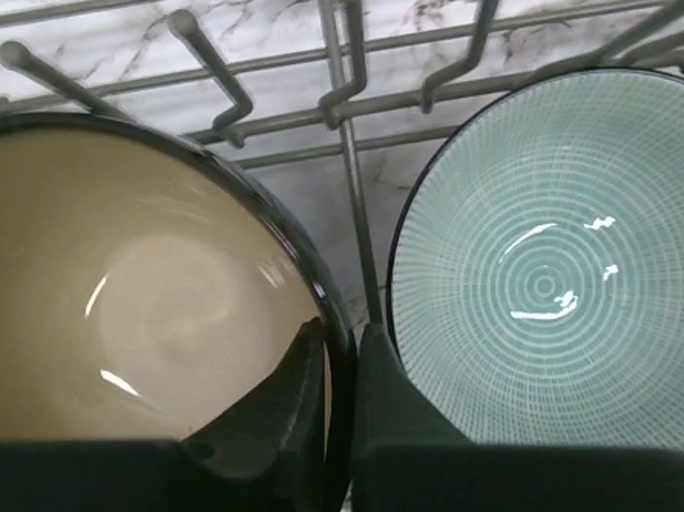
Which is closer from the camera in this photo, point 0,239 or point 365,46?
point 0,239

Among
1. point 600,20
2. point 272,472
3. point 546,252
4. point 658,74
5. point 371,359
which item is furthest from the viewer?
point 600,20

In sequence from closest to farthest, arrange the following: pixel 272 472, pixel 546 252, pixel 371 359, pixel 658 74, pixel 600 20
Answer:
pixel 272 472, pixel 371 359, pixel 658 74, pixel 546 252, pixel 600 20

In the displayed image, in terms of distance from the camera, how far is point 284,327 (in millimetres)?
159

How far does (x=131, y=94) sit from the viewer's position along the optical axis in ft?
0.745

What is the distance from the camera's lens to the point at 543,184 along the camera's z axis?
177mm

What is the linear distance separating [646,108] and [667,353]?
75 millimetres

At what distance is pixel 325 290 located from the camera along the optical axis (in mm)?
132

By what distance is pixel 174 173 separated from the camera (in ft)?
0.468

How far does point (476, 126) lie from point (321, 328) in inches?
2.48

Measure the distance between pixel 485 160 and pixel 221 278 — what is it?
0.258ft

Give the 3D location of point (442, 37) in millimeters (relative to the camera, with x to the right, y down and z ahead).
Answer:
(37, -80, 218)

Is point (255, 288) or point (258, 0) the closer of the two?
point (255, 288)

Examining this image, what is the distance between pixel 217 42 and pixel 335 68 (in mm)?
45

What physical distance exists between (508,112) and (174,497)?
0.430 ft

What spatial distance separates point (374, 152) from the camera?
0.223m

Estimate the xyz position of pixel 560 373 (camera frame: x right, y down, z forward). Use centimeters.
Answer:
(6.9, 3.7, 18.5)

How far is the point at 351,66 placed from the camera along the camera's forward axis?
0.221 metres

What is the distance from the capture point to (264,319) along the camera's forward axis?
16.2 centimetres

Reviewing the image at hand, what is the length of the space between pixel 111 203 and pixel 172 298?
0.030 metres

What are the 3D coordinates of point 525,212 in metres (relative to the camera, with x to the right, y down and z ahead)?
(0.056, -0.013, 0.182)

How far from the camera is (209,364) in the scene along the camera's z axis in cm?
16.9
